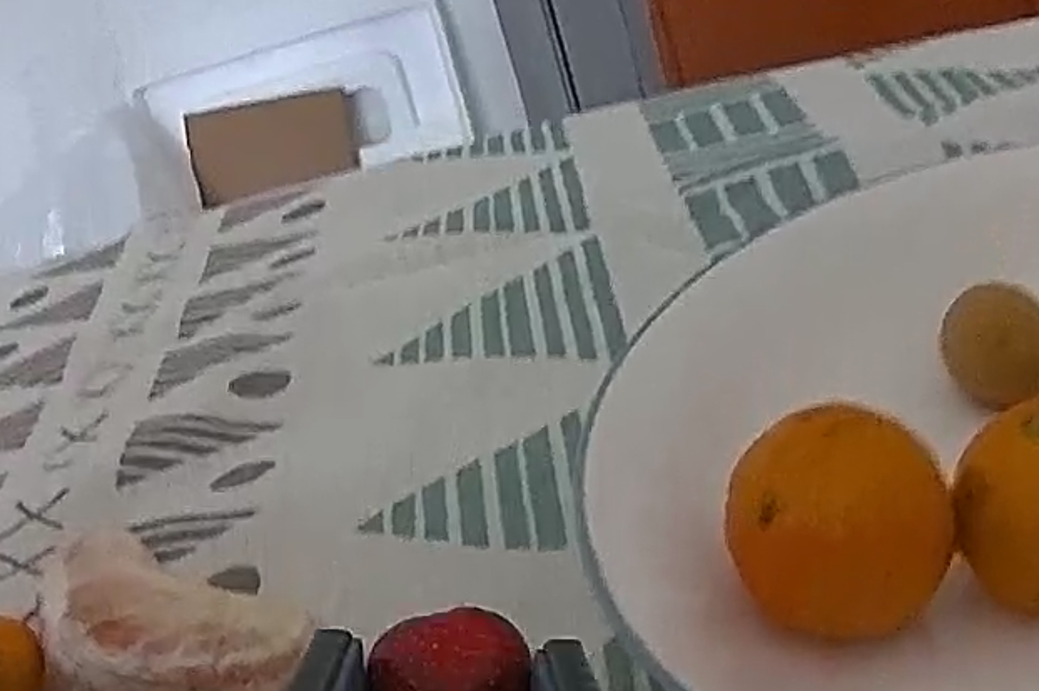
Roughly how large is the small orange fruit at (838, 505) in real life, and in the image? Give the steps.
Real span: about 4.0 cm
Endpoints: (838, 403), (838, 640)
Span in the image = 640 - 403 = 237 px
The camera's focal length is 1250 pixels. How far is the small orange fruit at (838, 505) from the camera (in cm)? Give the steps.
Distance from the camera = focal length * real span / span in the image = 1250 * 4.0 / 237 = 21.1 cm
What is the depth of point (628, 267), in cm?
36.6
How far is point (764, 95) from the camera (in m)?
0.47
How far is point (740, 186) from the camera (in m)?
0.39
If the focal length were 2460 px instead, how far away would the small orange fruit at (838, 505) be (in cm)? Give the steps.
Distance from the camera = focal length * real span / span in the image = 2460 * 4.0 / 237 = 41.5 cm
